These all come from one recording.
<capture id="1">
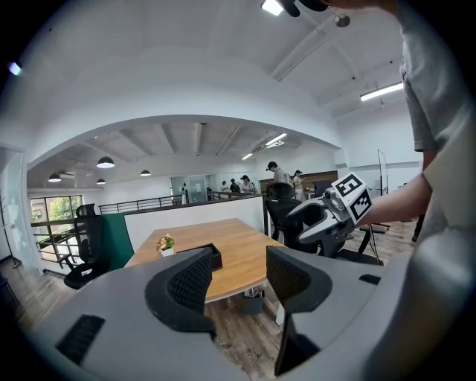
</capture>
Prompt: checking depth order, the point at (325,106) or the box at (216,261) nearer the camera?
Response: The box at (216,261)

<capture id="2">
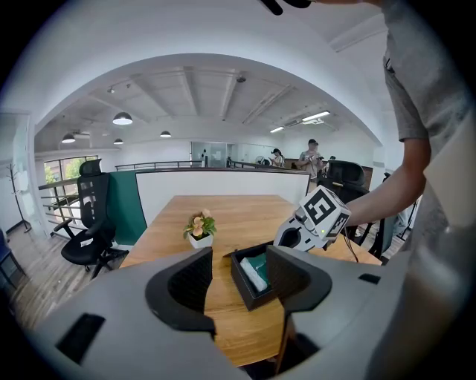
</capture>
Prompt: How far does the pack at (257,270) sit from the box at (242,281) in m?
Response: Approx. 0.04 metres

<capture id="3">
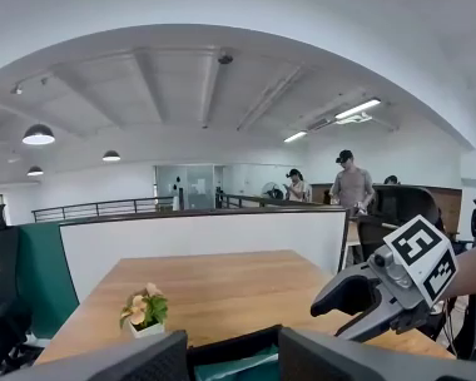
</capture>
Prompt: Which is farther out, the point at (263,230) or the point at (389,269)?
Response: The point at (263,230)

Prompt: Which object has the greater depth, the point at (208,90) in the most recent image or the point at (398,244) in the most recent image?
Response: The point at (208,90) in the most recent image

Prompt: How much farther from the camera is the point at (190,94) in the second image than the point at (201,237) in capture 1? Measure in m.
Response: 2.29 metres

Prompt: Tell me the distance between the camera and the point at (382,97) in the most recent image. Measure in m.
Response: Approx. 3.55 metres

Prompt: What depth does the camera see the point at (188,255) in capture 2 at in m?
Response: Approx. 0.08 metres

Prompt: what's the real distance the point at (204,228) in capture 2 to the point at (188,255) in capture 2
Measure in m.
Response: Approx. 0.28 metres

